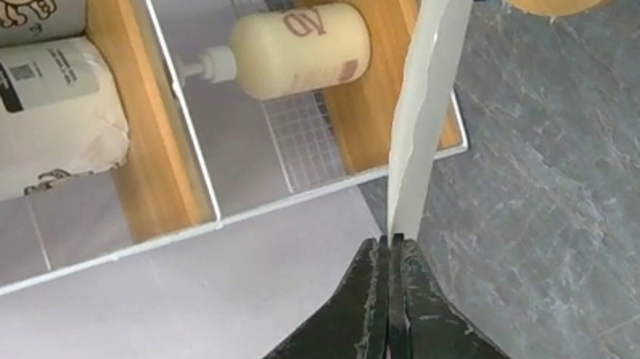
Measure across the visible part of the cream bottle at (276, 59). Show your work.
Physical size ≈ 7.2 cm
Endpoints: (270, 13), (281, 95)
Apparent size = sqrt((281 - 270)^2 + (95 - 13)^2) = 83 px
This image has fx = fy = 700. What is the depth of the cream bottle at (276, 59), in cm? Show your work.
Distance = focal length * physical size / apparent size = 700 * 7.2 / 83 = 60.7 cm
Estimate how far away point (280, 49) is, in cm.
60.7
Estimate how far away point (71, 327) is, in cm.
59.0
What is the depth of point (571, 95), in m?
0.52
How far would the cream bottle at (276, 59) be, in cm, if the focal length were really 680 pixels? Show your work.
Distance = focal length * physical size / apparent size = 680 * 7.2 / 83 = 59.0 cm
